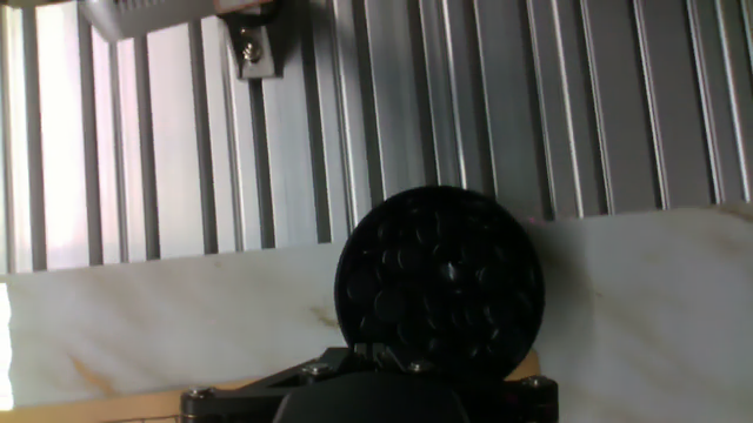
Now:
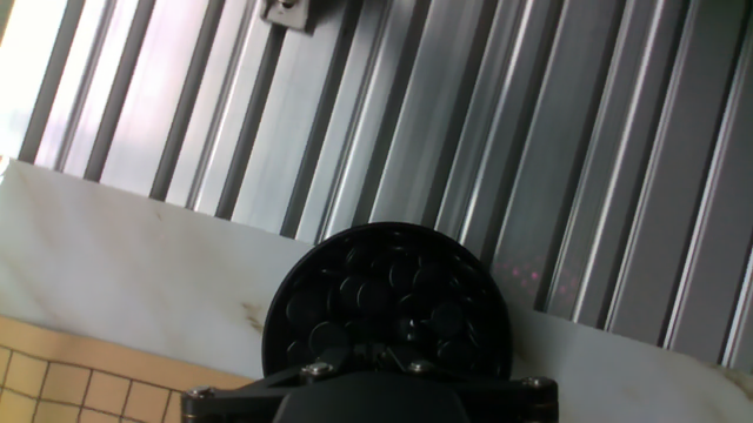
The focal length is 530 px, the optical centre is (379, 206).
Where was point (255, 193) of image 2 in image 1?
[286, 217]
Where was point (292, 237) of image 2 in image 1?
[329, 241]
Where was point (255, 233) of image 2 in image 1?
[297, 249]
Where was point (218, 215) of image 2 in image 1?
[263, 247]
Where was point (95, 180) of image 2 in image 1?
[156, 256]
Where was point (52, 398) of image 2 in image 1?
out of view
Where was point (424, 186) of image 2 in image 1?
[417, 158]
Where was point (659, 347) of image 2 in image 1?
[659, 208]
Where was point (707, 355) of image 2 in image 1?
[701, 198]
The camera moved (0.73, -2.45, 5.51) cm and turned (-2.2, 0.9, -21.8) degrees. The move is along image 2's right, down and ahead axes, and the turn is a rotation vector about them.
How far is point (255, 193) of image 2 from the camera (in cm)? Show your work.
Match in image 1: (286, 217)
Lens distortion: small
Corrected for the turn = (286, 217) rotated by (2.2, -0.9, 21.8) degrees = (284, 160)
Parallax in y = 160 - 193 = -33 px
Pixels from centre = 160 - 206 = -46 px
Depth = (focal length * move down - pixels from centre * move ahead) / parallax = (530 * (-2.45) - (-46) * 5.51) / (-33) = (-1298.5 - (-253.46)) / (-33) = -1045.04 / (-33) = 31.7 cm
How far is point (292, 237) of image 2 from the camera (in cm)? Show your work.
Match in image 1: (329, 241)
Lens distortion: small
Corrected for the turn = (329, 241) rotated by (2.2, -0.9, 21.8) degrees = (315, 198)
Parallax in y = 198 - 237 = -39 px
Pixels from centre = 198 - 206 = -8 px
Depth = (focal length * move down - pixels from centre * move ahead) / parallax = (530 * (-2.45) - (-8) * 5.51) / (-39) = (-1298.5 - (-44.08)) / (-39) = -1254.42 / (-39) = 32.2 cm
